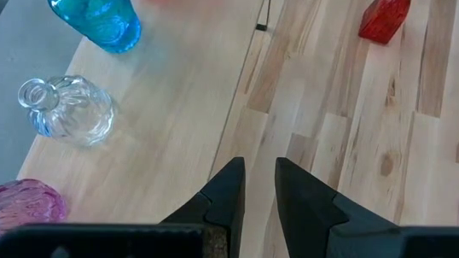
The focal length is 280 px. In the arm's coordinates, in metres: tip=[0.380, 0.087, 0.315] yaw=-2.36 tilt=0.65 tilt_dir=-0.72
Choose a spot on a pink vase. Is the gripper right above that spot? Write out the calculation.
Pink vase: pixel (23, 202)
Where the gripper would land: (257, 198)
Error right in the image: about -0.201 m
Error up in the image: about -0.010 m
Image right, in the arm's axes = (cos(yaw), sin(yaw)) = (cos(-2.36), sin(-2.36)) = (-0.710, -0.704)
Image up, in the arm's axes = (-sin(yaw), cos(yaw)) = (0.704, -0.710)
Move = error right * image right + error up * image up = -0.201 * (-0.710, -0.704) + (-0.010) * (0.704, -0.710) = (0.136, 0.149) m
New position = tip + move = (0.380, 0.087) + (0.136, 0.149) = (0.516, 0.236) m
Length of the move = sqrt(0.136^2 + 0.149^2) = 0.202 m
Lined up (within 0.02 m)? 0.202 >= 0.02, so no
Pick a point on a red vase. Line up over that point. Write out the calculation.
Red vase: pixel (385, 14)
Where the gripper would land: (257, 198)
Error right in the image: about 0.203 m
Error up in the image: about 0.273 m
Image right, in the arm's axes = (cos(yaw), sin(yaw)) = (cos(-2.36), sin(-2.36)) = (-0.710, -0.704)
Image up, in the arm's axes = (-sin(yaw), cos(yaw)) = (0.704, -0.710)
Move = error right * image right + error up * image up = 0.203 * (-0.710, -0.704) + 0.273 * (0.704, -0.710) = (0.048, -0.337) m
New position = tip + move = (0.380, 0.087) + (0.048, -0.337) = (0.428, -0.250) m
Length of the move = sqrt(0.048^2 + (-0.337)^2) = 0.340 m
Lined up already (within 0.02 m)? 0.340 >= 0.02, so no
